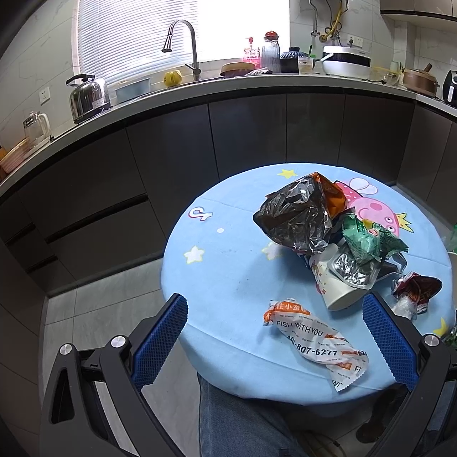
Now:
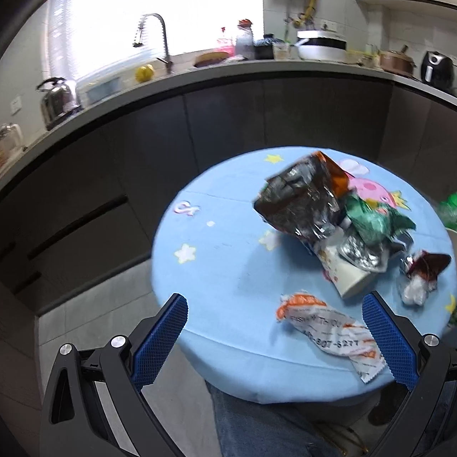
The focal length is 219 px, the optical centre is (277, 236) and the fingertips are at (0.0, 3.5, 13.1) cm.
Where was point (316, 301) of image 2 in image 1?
[301, 310]
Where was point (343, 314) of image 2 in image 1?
[325, 325]
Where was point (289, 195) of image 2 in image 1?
[290, 211]
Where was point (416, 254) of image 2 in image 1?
[406, 276]
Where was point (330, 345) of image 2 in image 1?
[309, 351]
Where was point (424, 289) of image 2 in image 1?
[410, 311]
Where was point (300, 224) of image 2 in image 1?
[298, 238]
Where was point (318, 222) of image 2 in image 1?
[314, 238]
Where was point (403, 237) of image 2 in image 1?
[398, 258]
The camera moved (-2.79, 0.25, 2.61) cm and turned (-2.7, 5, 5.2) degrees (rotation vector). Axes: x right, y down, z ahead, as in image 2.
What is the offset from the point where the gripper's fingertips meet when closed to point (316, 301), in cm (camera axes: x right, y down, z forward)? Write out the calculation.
In image 1: (301, 310)
Lens distortion: small
Without the rotation = (301, 310) rotated by (2.7, -5, -5.2) degrees = (288, 297)
Parallax in x = 288 − 316 = -28 px
Pixels from centre = 288 − 277 = 11 px
Depth = (focal length × move right − pixels from centre × move ahead) ÷ parallax = (219 × (-2.79) − 11 × 2.61) ÷ (-28) = (-611.01 − 28.71) ÷ (-28) = -639.72 ÷ (-28) = 22.8 cm
Right of the camera ≈ 4.3 cm
Down from the camera ≈ 7.2 cm
From the fingertips = (right, down, depth) − fingertips = (4.3, 7.2, 22.8) − (0.0, 3.5, 13.1) = (4.3, 3.7, 9.7) cm
Between the fingers? no
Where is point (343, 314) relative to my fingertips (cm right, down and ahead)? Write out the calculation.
In image 1: (325, 325)
Lens distortion: small
Without the rotation = (325, 325) rotated by (2.7, -5, -5.2) degrees = (312, 308)
Parallax in x = 312 − 343 = -31 px
Pixels from centre = 312 − 277 = 35 px
Depth = (focal length × move right − pixels from centre × move ahead) ÷ parallax = (219 × (-2.79) − 35 × 2.61) ÷ (-31) = (-611.01 − 91.35) ÷ (-31) = -702.36 ÷ (-31) = 22.7 cm
Right of the camera ≈ 7.4 cm
Down from the camera ≈ 8.8 cm
From the fingertips = (right, down, depth) − fingertips = (7.4, 8.8, 22.7) − (0.0, 3.5, 13.1) = (7.4, 5.3, 9.6) cm
Between the fingers? no
